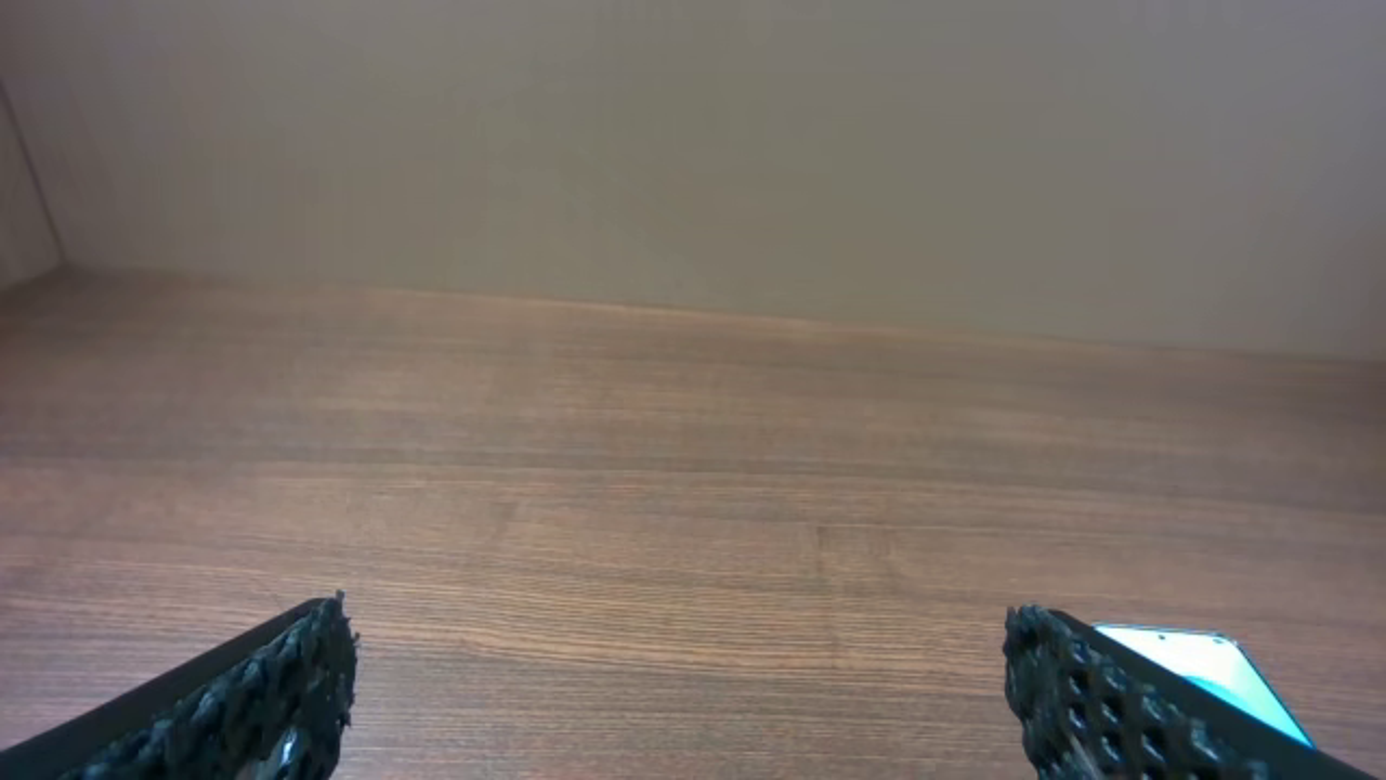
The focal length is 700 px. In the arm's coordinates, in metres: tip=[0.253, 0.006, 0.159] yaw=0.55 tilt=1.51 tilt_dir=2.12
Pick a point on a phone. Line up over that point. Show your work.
Phone: at (1196, 653)
Where the gripper would land: below the picture
Gap right in the picture ≈ 0.243 m
Gap up in the picture ≈ 0.153 m
Picture right, in the arm's axes = (cos(yaw), sin(yaw)) = (cos(0.55), sin(0.55)) = (0.853, 0.523)
Picture up, in the arm's axes = (-sin(yaw), cos(yaw)) = (-0.523, 0.853)
Move = gap right × picture right + gap up × picture up = 0.243 × (0.853, 0.523) + 0.153 × (-0.523, 0.853) = (0.127, 0.258) m
Goal = tip + move = (0.253, 0.006) + (0.127, 0.258) = (0.380, 0.264) m
Length of the move = √(0.127² + 0.258²) = 0.288 m
Lined up to begin with (within 0.02 m)? 0.288 ≥ 0.02, so no
